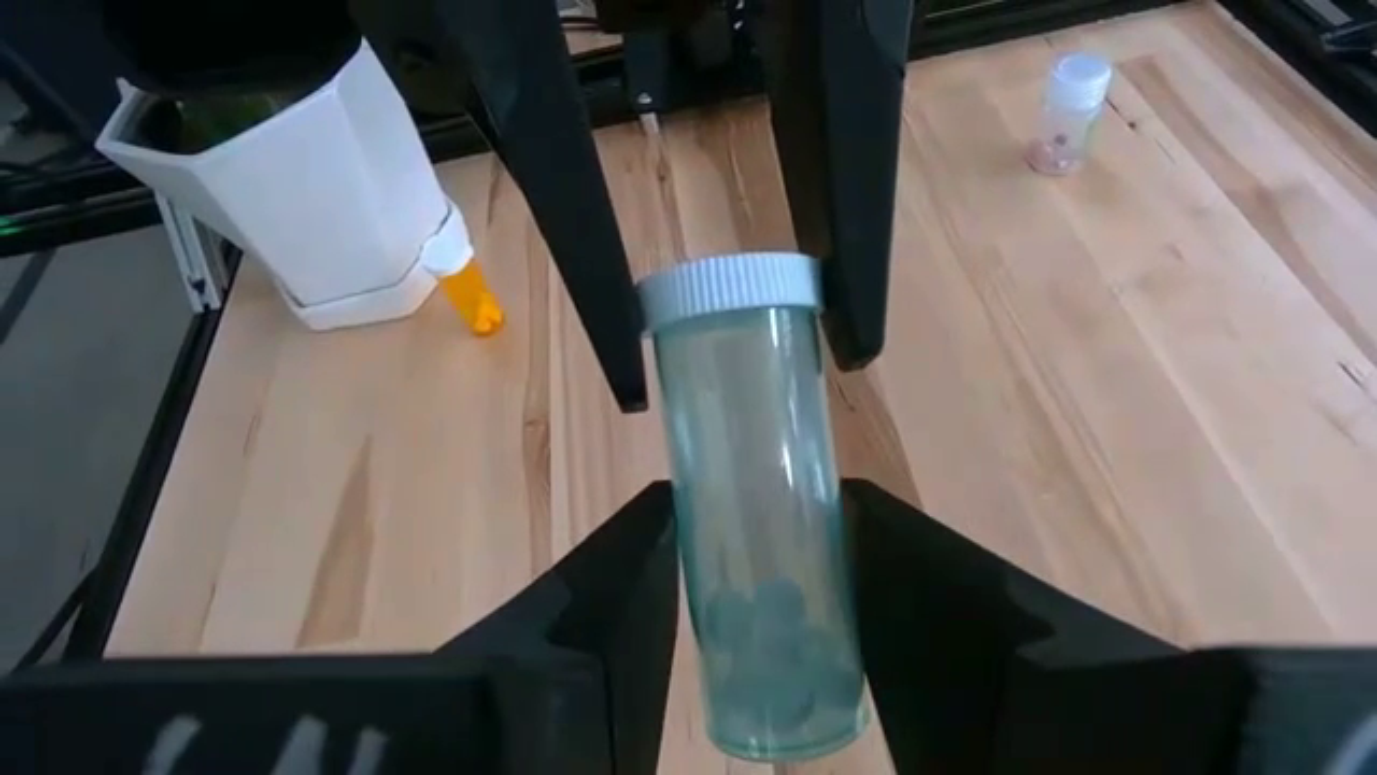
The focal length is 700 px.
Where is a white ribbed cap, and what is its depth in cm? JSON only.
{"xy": [743, 280], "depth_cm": 9.6}
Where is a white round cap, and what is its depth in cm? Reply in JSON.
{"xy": [1083, 72], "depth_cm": 37.6}
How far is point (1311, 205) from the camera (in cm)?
37.9
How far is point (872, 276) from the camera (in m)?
0.103
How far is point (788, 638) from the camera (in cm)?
9.1
